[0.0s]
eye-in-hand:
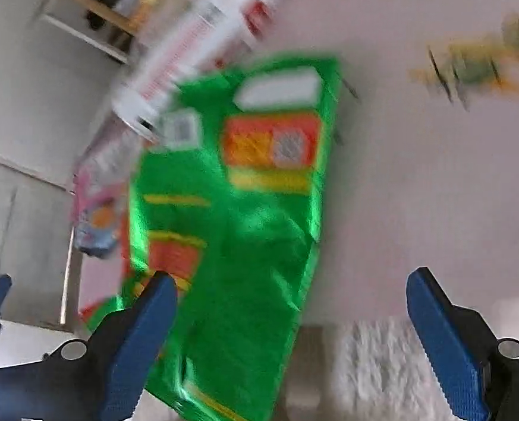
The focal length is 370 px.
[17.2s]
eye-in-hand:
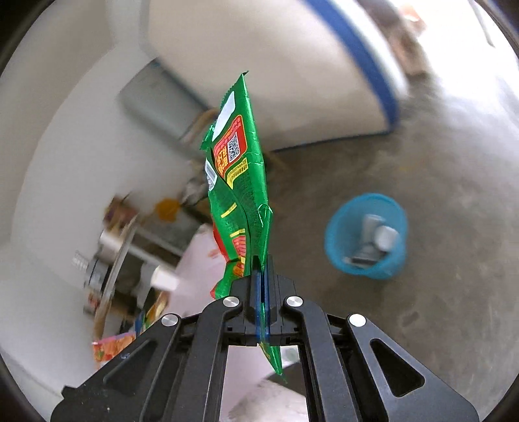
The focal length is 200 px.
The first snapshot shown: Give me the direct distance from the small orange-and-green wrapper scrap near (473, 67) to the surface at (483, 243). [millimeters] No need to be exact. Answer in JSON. {"answer_mm": 70}
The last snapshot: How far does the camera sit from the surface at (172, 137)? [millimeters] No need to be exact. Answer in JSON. {"answer_mm": 1781}
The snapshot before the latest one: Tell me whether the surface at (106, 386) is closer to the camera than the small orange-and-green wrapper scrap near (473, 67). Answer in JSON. {"answer": true}
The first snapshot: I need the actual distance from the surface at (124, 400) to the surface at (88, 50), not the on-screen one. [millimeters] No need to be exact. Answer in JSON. {"answer_mm": 2428}
